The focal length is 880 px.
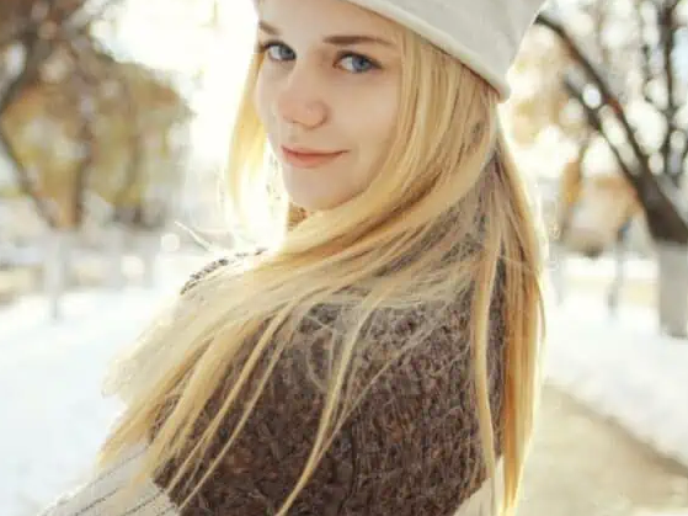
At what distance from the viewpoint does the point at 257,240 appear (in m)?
1.43

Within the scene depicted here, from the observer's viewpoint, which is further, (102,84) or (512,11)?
(102,84)

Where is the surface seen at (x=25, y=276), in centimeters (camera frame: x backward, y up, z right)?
(-2820, -62, -1052)

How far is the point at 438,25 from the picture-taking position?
3.45 ft

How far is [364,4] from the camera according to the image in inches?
40.3

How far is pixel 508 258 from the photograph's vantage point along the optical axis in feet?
3.73

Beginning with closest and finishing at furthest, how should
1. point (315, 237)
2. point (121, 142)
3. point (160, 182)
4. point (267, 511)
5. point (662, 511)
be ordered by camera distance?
point (267, 511), point (315, 237), point (662, 511), point (121, 142), point (160, 182)

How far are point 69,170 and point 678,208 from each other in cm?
1315

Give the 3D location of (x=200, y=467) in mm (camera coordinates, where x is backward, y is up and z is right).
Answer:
(-859, -205, -142)

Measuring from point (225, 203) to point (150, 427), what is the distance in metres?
0.64

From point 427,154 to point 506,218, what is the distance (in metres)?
0.16

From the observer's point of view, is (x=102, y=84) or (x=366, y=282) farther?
(x=102, y=84)

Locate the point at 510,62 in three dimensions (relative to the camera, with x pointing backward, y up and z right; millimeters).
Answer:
(-1160, 255, 215)

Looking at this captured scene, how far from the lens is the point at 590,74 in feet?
36.5

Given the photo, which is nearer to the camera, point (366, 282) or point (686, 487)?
point (366, 282)

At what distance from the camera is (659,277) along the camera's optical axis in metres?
13.7

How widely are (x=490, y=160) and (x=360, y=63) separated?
239mm

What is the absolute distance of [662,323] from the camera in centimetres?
1366

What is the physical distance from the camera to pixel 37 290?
23.2 metres

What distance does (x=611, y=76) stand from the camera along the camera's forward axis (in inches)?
543

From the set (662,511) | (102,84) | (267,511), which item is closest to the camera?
(267,511)

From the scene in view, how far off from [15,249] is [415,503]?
38951 millimetres

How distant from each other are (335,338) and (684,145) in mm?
14588
